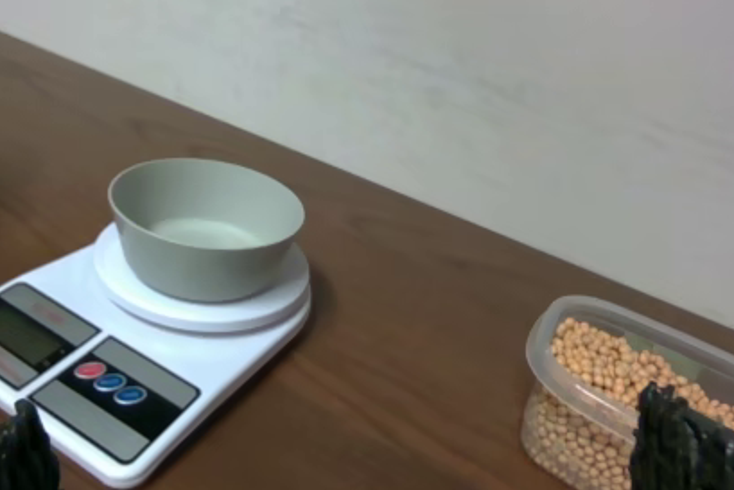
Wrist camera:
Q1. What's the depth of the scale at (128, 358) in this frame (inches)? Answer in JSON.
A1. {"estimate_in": 12.6}

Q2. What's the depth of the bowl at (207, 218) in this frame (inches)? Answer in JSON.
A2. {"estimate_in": 16.4}

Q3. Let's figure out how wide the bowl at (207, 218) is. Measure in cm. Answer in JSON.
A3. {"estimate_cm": 11.0}

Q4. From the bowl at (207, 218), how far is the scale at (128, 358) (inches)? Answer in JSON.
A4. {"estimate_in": 5.1}

